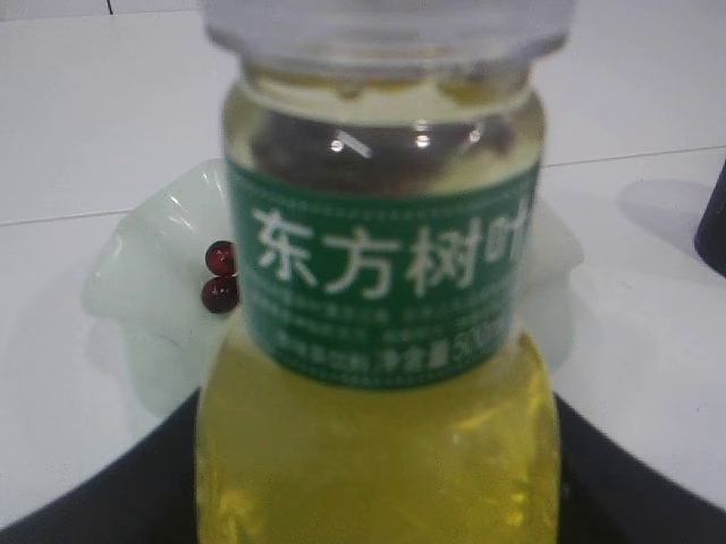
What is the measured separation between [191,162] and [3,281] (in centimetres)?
16.6

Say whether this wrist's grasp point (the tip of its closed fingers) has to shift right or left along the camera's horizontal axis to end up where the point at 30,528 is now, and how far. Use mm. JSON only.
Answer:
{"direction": "left", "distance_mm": 40}

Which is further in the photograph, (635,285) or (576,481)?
(635,285)

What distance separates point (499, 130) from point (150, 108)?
329 millimetres

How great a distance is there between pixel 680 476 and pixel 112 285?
0.809 ft

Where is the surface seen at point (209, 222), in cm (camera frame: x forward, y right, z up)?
(30.5, -8.4, 1.7)

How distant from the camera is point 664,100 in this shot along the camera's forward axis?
1.774 feet

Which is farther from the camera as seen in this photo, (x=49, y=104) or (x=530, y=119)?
(x=49, y=104)

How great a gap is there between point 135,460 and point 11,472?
0.628 ft

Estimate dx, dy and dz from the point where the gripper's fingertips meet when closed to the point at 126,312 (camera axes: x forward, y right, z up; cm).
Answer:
(11.4, -10.1, 0.8)

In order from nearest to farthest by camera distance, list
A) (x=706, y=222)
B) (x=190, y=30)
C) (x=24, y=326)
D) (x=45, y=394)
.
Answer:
(x=45, y=394) < (x=24, y=326) < (x=706, y=222) < (x=190, y=30)

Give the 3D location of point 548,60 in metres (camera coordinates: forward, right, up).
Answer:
(0.640, 0.210, 0.221)

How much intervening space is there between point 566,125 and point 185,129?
13.31 inches

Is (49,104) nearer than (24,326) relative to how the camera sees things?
No

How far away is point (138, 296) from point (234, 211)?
0.094 metres

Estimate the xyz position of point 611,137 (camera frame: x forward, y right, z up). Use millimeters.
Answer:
(475, 210, 99)

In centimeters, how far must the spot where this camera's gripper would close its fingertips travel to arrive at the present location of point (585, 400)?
16.7

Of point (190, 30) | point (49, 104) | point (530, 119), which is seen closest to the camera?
point (530, 119)

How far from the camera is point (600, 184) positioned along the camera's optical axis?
411mm

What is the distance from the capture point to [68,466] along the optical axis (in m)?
0.229

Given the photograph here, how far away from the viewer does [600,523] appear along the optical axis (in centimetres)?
6.6

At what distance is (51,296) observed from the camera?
0.316 m

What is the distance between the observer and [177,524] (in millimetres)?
67

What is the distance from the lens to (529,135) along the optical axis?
47.1cm

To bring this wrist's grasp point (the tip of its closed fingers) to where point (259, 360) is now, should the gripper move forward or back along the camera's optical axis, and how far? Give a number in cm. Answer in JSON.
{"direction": "forward", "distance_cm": 15.7}

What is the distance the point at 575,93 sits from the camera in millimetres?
558

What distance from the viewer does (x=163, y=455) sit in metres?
0.082
